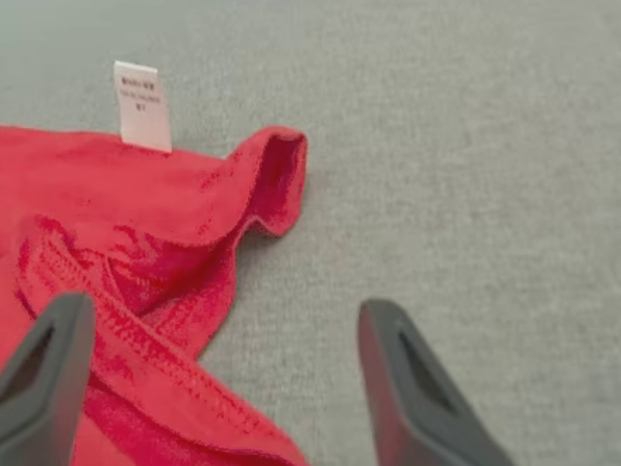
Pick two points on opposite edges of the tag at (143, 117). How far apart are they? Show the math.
Physical size ~ 2.9 cm
Endpoints: (136, 65), (148, 147)
Apparent size = sqrt((148 - 136)**2 + (147 - 65)**2) = 83 px
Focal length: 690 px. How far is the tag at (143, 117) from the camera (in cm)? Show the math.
Distance from the camera = focal length * physical size / apparent size = 690 * 2.9 / 83 = 24.1 cm
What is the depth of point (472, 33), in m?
0.286
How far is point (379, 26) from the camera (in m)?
0.315
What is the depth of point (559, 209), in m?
0.194
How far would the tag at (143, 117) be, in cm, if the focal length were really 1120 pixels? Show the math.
Distance from the camera = focal length * physical size / apparent size = 1120 * 2.9 / 83 = 39.1 cm
